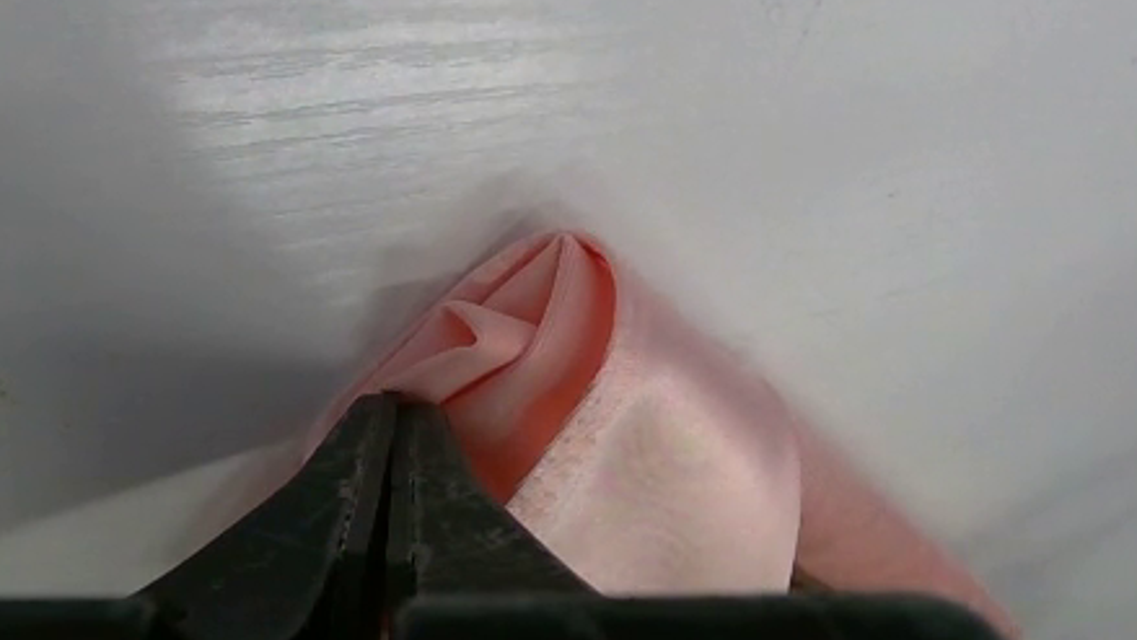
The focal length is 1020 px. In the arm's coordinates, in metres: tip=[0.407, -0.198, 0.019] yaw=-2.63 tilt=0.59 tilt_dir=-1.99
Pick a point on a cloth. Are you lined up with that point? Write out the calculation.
Cloth: pixel (622, 434)
Where the gripper would land: (384, 399)
Offset right in the image ≈ 0.026 m
Offset up in the image ≈ 0.001 m
Image right, in the arm's axes = (cos(yaw), sin(yaw)) = (cos(-2.63), sin(-2.63)) = (-0.872, -0.490)
Image up, in the arm's axes = (-sin(yaw), cos(yaw)) = (0.490, -0.872)
Move = offset right × image right + offset up × image up = 0.026 × (-0.872, -0.490) + 0.001 × (0.490, -0.872) = (-0.022, -0.014) m
Goal = tip + move = (0.407, -0.198) + (-0.022, -0.014) = (0.385, -0.212) m
Length of the move = √((-0.022)² + (-0.014)²) = 0.026 m
Lined up (within 0.02 m)? 0.026 ≥ 0.02, so no
